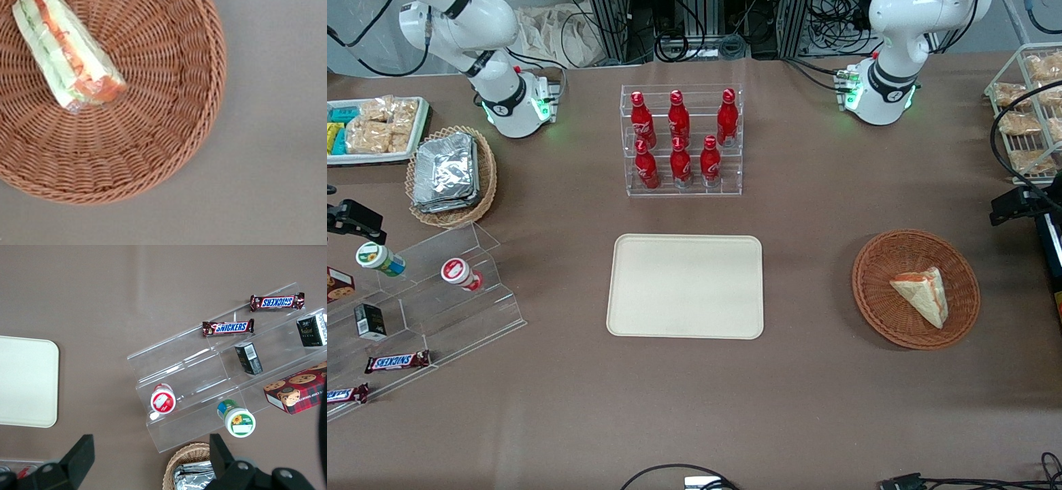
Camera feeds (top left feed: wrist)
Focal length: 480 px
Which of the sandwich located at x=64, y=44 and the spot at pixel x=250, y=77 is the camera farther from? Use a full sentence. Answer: Depth comparison of the sandwich located at x=64, y=44 and the spot at pixel x=250, y=77: the farther is the spot at pixel x=250, y=77.
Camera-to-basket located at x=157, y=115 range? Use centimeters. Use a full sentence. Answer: From the viewpoint of this photo, the basket located at x=157, y=115 is 55.7 centimeters away.
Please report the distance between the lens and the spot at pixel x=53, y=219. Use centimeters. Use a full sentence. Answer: Measured from the camera, the spot at pixel x=53, y=219 is 58.7 centimeters away.
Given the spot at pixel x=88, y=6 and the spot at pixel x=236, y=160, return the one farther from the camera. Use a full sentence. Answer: As for the spot at pixel x=88, y=6 and the spot at pixel x=236, y=160, the farther away is the spot at pixel x=236, y=160.
